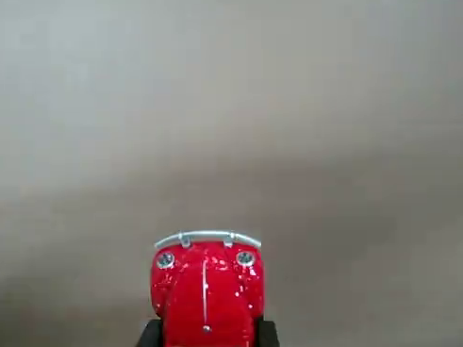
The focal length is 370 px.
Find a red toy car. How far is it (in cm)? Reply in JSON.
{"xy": [206, 272], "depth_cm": 13.8}
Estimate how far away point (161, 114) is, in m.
0.313
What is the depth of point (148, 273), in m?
0.358
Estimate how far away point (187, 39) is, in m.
0.296
